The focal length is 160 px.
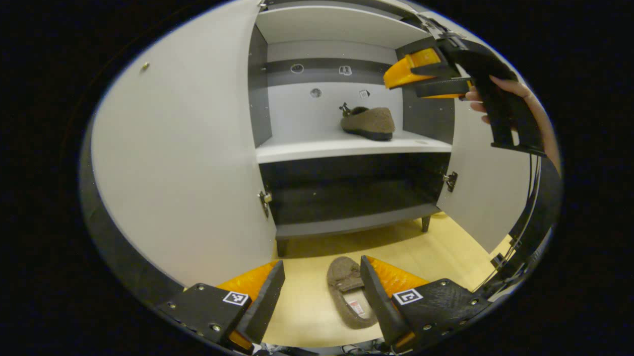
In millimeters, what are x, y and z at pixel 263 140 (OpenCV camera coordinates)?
(-153, -122, 435)

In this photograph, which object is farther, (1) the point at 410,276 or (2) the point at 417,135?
(2) the point at 417,135

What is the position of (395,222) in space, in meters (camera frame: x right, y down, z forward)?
(0.219, 0.139, 0.393)

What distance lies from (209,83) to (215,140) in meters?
0.081

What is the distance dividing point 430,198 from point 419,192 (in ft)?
0.167

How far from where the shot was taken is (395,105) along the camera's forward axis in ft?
1.660

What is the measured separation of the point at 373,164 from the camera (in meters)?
0.601

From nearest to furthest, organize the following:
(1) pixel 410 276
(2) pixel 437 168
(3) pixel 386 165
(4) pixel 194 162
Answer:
(1) pixel 410 276 → (4) pixel 194 162 → (2) pixel 437 168 → (3) pixel 386 165

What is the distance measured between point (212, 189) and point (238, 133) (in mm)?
115

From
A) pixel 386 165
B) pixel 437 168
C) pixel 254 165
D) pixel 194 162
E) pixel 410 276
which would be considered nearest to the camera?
pixel 410 276

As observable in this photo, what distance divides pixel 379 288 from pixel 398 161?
61.3 cm

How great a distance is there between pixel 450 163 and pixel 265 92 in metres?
0.630

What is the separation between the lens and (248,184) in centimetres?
25.6

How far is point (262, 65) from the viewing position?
37.2 centimetres

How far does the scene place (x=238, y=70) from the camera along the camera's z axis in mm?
187

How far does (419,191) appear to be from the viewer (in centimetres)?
50.5

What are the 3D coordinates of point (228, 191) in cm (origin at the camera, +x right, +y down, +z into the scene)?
(-11.5, 1.9, 18.7)

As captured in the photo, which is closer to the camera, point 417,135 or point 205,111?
point 205,111

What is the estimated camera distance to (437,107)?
35.1cm

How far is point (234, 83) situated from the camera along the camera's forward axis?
18.6 cm

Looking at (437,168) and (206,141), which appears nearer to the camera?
(206,141)

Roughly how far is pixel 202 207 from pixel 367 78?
62.8 centimetres

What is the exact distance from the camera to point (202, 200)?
130mm
